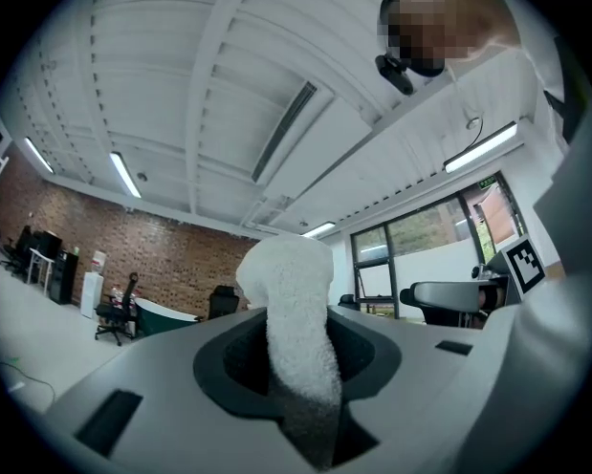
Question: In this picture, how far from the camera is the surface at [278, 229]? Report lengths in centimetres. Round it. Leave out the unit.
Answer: 378

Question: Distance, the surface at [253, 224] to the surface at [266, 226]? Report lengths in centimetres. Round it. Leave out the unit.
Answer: 34

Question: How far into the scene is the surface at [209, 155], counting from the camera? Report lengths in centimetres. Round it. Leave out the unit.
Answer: 178

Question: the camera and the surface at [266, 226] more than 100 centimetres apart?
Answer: Yes

